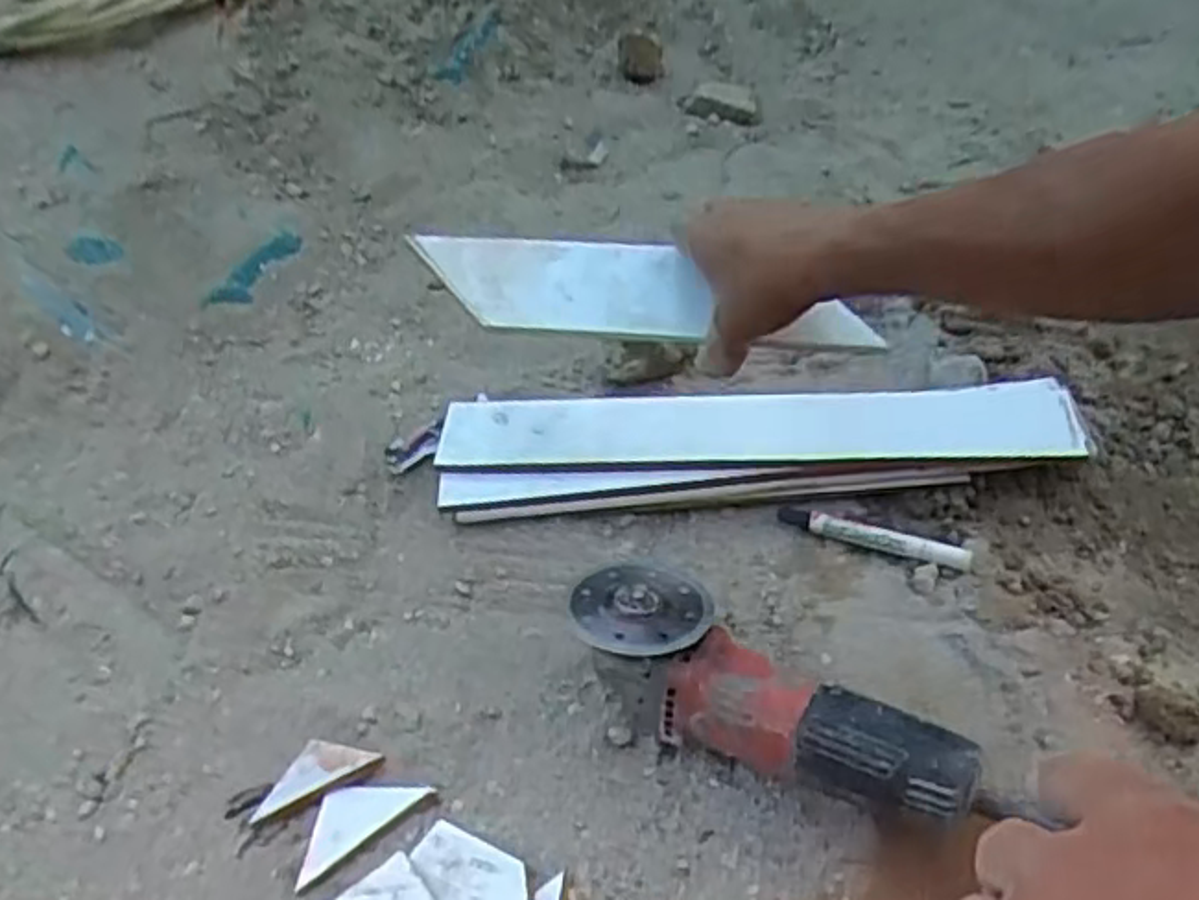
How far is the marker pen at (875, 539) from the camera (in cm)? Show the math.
Edges: (778, 513), (971, 563)
Real size parallel to the image plane ≈ 14.9 cm
Size in the image = √((971 − 778)² + (563 − 513)²) = 199 px
Focal length ≈ 1040 px
Depth = focal length × real size ÷ size in the image = 1040 × 14.9 ÷ 199 = 77.9 cm
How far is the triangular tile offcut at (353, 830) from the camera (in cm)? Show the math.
Edges: (295, 892), (434, 788)
Real size parallel to the image plane ≈ 10.8 cm
Size in the image = √((434 − 295)² + (892 − 788)²) = 174 px
Depth = focal length × real size ÷ size in the image = 1040 × 10.8 ÷ 174 = 64.6 cm
